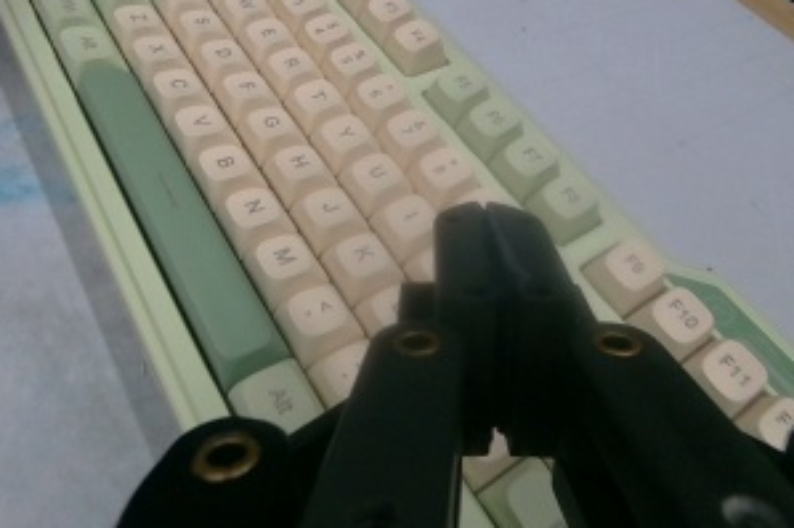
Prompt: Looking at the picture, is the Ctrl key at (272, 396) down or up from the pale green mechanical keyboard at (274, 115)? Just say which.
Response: Down.

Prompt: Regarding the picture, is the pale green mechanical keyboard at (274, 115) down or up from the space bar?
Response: Up.

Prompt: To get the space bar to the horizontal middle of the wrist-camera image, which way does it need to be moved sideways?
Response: Right.

